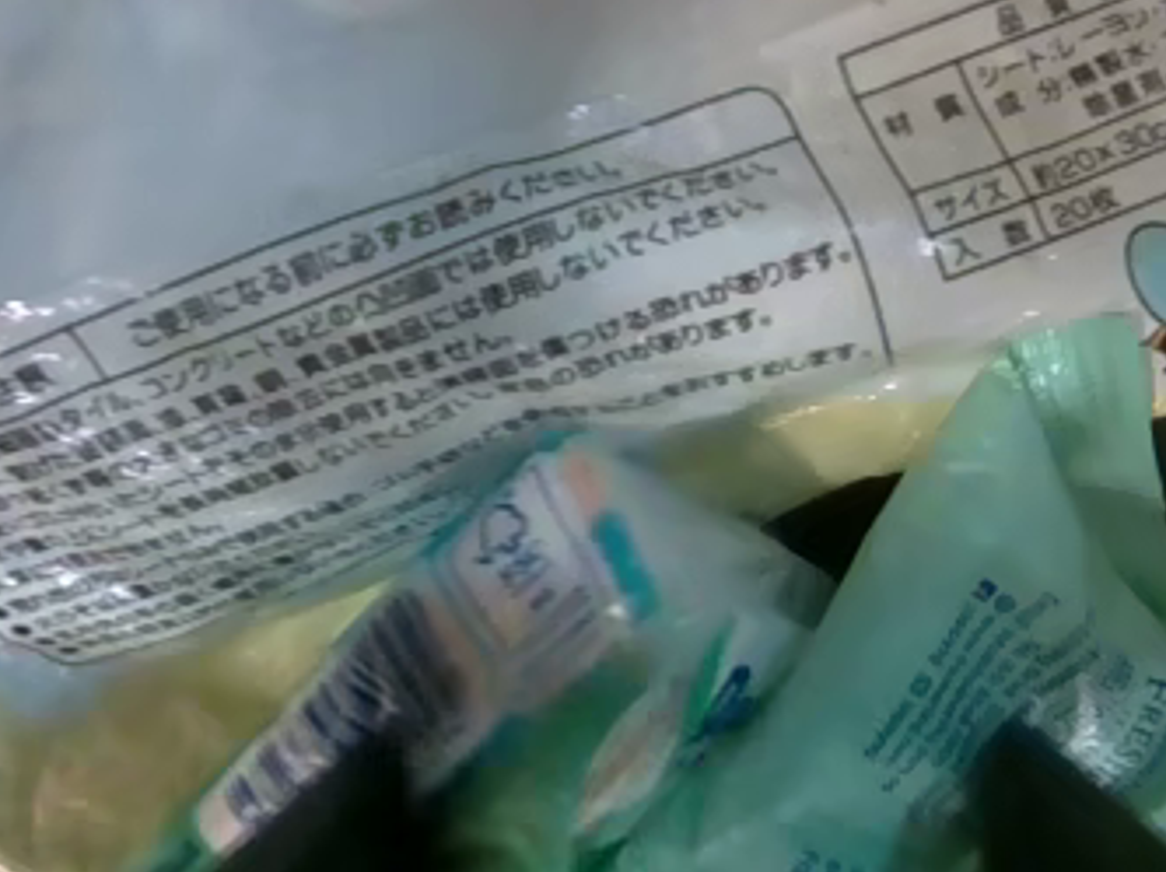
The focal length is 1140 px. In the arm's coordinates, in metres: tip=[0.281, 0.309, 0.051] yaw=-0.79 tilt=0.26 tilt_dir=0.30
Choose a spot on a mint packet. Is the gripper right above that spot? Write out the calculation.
Mint packet: pixel (583, 635)
Where the gripper would land: (697, 791)
Error right in the image ~ -0.009 m
Error up in the image ~ 0.018 m
Image right, in the arm's axes = (cos(yaw), sin(yaw)) = (cos(-0.79), sin(-0.79)) = (0.704, -0.710)
Image up, in the arm's axes = (-sin(yaw), cos(yaw)) = (0.710, 0.704)
Move = error right * image right + error up * image up = -0.009 * (0.704, -0.710) + 0.018 * (0.710, 0.704) = (0.006, 0.019) m
New position = tip + move = (0.281, 0.309) + (0.006, 0.019) = (0.287, 0.328) m
Distance to move = sqrt(0.006**2 + 0.019**2) = 0.01992 m
Lined up (within 0.02 m)? 0.01992 < 0.02, so yes
